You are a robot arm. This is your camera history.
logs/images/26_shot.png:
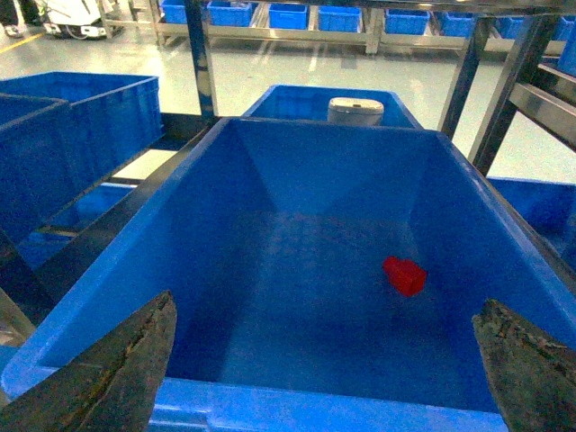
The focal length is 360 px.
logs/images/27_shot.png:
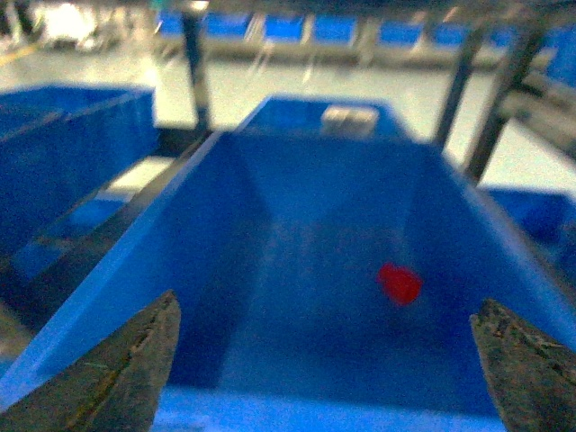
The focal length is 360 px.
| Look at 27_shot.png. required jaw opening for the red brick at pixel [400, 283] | 6.6 cm |
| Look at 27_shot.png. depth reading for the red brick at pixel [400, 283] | 49.2 cm |
